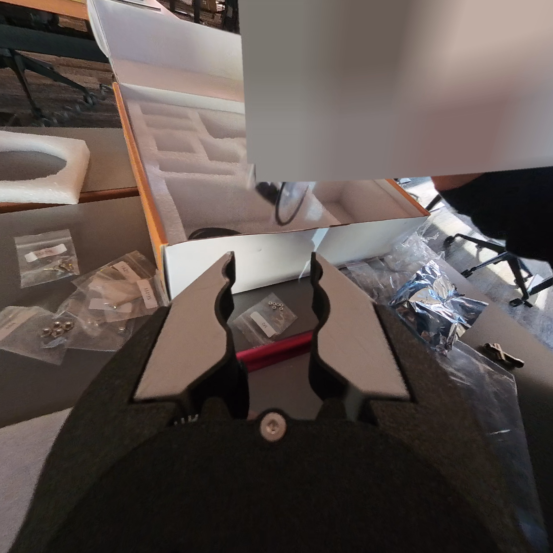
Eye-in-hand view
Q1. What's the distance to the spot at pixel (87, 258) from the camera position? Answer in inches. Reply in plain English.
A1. Measured from the camera, the spot at pixel (87, 258) is 9.0 in away.

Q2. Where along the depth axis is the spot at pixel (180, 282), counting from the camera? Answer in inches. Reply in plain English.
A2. The camera is separated from the spot at pixel (180, 282) by 7.6 in.

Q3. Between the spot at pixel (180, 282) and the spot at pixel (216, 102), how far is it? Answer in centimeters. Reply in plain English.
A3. distance from the spot at pixel (216, 102) to the spot at pixel (180, 282) is roughly 31.0 cm

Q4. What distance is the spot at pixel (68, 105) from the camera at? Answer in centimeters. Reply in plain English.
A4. The spot at pixel (68, 105) sits 161.3 cm from the camera.

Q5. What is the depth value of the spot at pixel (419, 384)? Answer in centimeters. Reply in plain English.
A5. From the viewpoint of this photo, the spot at pixel (419, 384) is 6.4 cm away.

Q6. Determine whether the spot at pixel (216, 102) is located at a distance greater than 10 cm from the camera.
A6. yes

